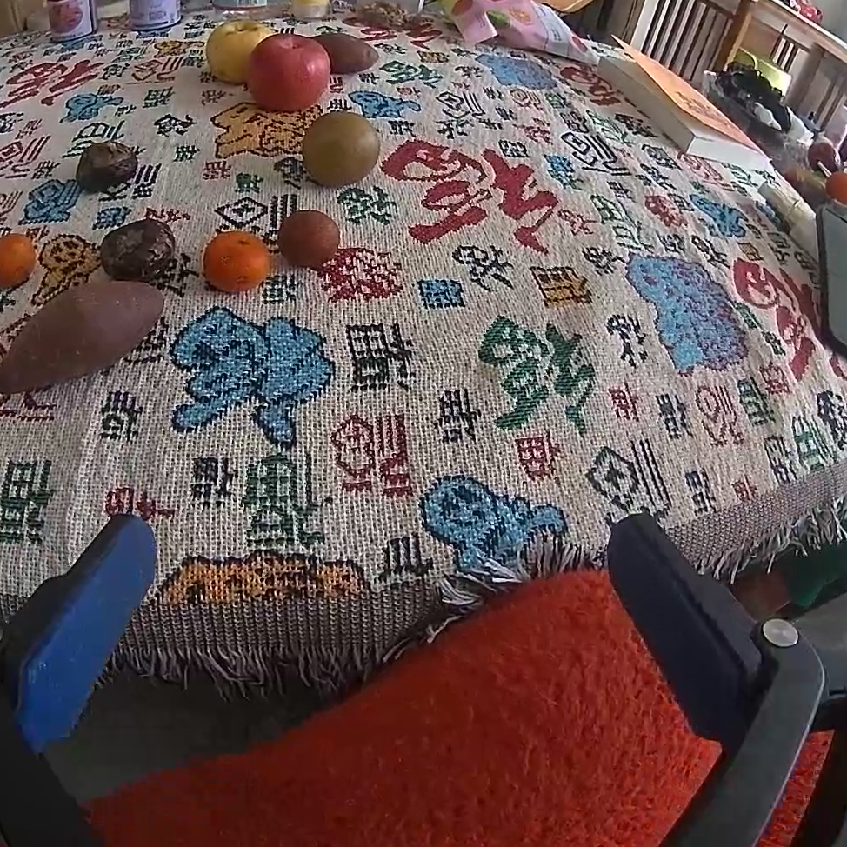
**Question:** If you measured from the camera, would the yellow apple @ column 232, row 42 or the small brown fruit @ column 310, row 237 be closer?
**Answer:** The small brown fruit.

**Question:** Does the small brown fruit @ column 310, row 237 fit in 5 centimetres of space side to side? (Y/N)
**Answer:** Y.

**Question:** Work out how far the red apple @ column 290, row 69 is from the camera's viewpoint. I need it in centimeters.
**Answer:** 35.3 centimetres.

